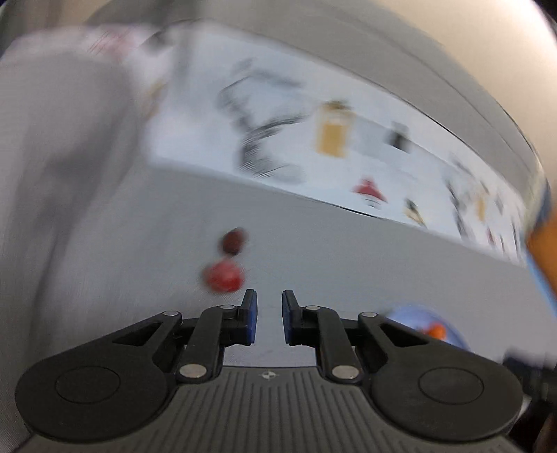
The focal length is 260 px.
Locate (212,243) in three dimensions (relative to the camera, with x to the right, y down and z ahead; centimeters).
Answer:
(-6.6, 1.2, 28.7)

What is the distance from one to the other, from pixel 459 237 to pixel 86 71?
2.759 feet

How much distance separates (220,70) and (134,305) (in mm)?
424

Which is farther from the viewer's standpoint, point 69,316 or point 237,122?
point 237,122

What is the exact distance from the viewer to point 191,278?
24.4 cm

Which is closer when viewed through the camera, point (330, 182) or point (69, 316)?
point (69, 316)

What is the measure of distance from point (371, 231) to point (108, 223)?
0.403 meters

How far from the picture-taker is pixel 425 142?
0.550m

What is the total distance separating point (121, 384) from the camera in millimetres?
48

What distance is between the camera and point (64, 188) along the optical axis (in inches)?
6.14

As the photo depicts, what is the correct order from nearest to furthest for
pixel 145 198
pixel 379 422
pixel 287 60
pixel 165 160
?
pixel 379 422 → pixel 145 198 → pixel 165 160 → pixel 287 60

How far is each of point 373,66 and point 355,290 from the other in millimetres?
484

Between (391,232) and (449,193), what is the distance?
34.0 cm

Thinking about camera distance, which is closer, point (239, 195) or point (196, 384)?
point (196, 384)

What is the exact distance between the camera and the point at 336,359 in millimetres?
66

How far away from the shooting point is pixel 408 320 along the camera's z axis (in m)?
0.283

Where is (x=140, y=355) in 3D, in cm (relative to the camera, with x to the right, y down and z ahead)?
(-3.8, 3.5, 6.2)

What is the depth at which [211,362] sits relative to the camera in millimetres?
64

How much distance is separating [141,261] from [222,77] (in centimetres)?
37.1

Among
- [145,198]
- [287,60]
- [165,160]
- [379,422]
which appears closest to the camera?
[379,422]

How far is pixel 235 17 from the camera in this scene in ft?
1.187

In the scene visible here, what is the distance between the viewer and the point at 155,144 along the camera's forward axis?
0.357 meters

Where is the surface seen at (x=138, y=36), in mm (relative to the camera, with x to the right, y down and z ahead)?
(-240, -354, 316)
